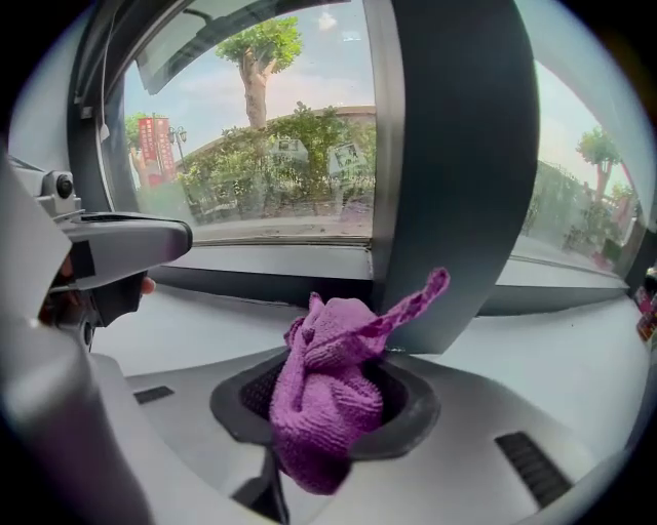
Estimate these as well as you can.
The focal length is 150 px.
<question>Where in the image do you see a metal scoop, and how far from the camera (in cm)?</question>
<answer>Not in view</answer>
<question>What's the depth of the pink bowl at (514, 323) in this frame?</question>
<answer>Not found</answer>
